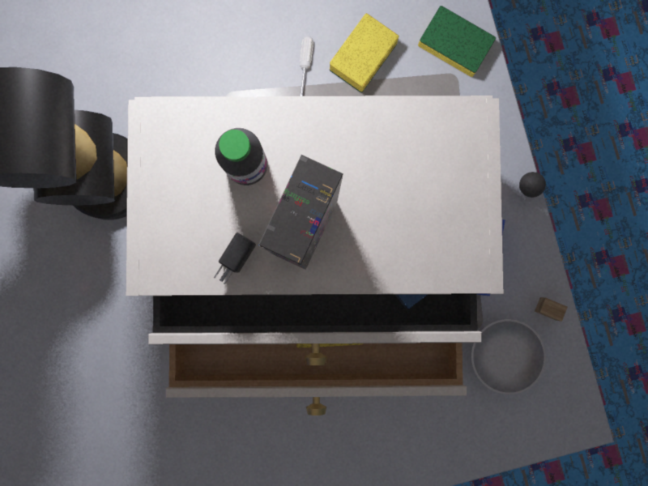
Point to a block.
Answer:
[551, 309]

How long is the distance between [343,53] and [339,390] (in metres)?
0.510

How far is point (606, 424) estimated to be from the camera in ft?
3.331

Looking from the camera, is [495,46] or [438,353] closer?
[438,353]

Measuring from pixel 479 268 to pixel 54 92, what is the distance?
50.5cm

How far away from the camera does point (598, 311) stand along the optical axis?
5.554 feet

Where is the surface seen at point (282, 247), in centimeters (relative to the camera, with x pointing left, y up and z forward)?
(3.6, -0.4, 55.8)

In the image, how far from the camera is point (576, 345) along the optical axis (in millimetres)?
1023

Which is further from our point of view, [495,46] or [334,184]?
[495,46]

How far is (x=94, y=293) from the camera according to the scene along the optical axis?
1.023 metres

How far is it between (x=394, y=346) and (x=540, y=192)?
334 millimetres

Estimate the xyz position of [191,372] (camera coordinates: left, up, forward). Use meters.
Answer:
(0.184, -0.180, 0.913)

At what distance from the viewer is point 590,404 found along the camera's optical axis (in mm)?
1017

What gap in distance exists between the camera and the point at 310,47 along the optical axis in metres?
1.033

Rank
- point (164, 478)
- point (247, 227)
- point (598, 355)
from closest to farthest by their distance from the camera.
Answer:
point (247, 227) < point (164, 478) < point (598, 355)

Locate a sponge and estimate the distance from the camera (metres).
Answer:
[364,53], 1.011 metres

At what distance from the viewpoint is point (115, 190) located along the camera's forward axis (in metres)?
0.972

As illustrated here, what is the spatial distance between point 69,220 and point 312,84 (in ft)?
1.441

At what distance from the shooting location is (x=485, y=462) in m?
1.011
